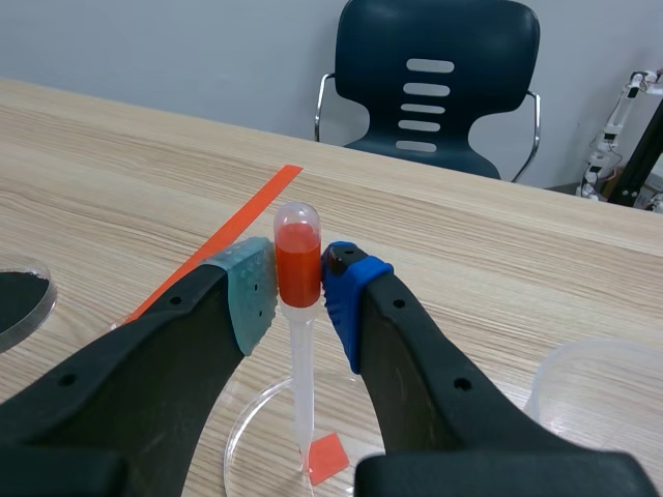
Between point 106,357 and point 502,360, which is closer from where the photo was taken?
point 106,357

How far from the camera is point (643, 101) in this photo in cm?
135.2

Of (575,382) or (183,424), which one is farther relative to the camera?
(575,382)

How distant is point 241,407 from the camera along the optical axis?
0.728ft

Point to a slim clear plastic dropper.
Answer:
[301, 384]

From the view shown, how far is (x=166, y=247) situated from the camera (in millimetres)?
320

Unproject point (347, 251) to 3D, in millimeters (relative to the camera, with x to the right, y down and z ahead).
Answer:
(3, 1, 113)

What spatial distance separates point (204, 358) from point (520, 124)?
141.6 centimetres

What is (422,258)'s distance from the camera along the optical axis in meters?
0.32

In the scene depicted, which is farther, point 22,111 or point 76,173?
point 22,111

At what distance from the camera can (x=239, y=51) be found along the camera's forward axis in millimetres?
946

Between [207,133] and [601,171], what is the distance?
1527 mm

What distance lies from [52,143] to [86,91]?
22.85 inches

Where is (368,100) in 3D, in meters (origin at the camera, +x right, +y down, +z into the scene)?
(0.076, -0.363, 1.009)

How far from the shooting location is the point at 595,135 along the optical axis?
4.841 ft

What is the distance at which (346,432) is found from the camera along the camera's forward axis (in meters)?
0.21

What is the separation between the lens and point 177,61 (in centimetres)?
92.4

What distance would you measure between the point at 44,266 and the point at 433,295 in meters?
0.29
